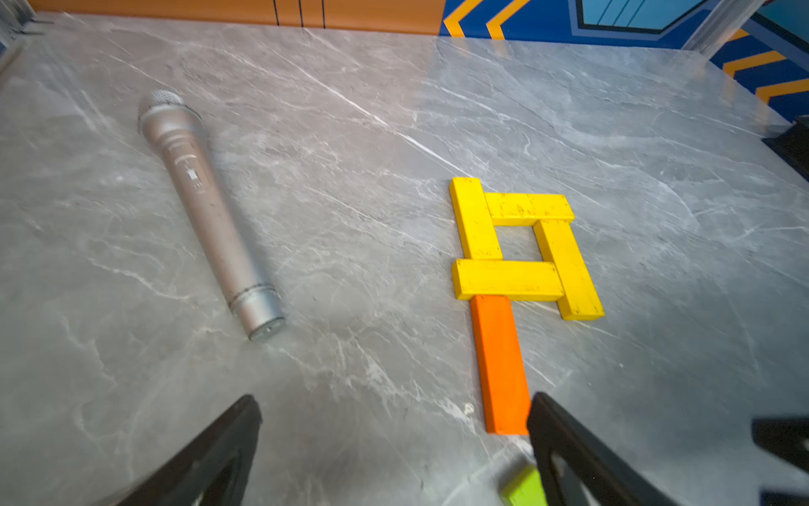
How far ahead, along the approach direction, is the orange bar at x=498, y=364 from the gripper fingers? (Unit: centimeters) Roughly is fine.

8 cm

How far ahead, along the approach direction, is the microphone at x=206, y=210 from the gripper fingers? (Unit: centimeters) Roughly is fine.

14 cm

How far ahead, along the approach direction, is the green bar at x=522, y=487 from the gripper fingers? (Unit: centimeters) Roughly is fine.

3 cm

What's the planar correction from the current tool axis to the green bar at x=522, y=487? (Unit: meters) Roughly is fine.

right by 0.08 m, then down by 0.11 m

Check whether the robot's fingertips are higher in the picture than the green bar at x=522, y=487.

yes

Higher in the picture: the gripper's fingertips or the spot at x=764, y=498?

the gripper's fingertips

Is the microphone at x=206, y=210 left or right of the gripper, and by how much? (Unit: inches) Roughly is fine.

left by 6 in

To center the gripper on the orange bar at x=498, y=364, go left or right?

right

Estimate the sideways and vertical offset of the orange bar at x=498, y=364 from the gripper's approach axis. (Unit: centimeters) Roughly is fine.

right by 7 cm, then down by 7 cm

